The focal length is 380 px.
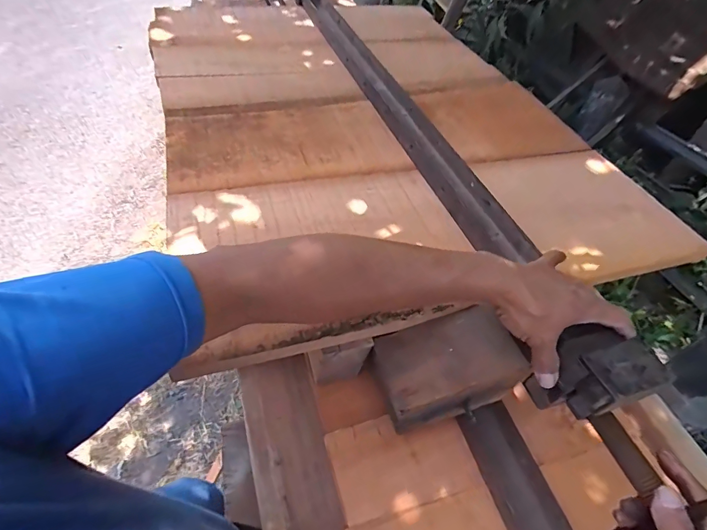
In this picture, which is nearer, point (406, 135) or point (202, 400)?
point (406, 135)

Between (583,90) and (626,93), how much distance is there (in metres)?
0.216

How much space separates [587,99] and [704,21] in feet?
1.899

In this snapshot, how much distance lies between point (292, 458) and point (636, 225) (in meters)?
0.562

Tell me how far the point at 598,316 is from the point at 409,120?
0.405 metres

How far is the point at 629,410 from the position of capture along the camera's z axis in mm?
544

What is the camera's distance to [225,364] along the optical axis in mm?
356

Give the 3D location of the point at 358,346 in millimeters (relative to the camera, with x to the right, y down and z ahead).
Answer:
(5, 85, 400)

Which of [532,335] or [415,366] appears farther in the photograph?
[415,366]

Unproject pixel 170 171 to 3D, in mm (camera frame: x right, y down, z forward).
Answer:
(-248, -127, 511)

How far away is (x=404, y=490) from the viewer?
435 mm

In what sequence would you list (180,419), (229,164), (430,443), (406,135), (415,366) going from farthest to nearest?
(180,419) → (406,135) → (229,164) → (430,443) → (415,366)

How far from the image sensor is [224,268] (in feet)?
0.915

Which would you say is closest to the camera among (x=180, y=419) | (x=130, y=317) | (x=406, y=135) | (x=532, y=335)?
(x=130, y=317)

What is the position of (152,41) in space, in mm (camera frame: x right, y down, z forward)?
(-422, -467, 788)

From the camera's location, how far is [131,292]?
24.0 cm

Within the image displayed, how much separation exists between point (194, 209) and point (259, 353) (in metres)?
0.215

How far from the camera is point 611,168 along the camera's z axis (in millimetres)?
632

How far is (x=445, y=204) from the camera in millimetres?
520

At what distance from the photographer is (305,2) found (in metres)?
0.893

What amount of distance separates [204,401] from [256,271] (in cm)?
143.9

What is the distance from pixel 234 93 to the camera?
709 millimetres

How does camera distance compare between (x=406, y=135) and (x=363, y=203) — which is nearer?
(x=363, y=203)
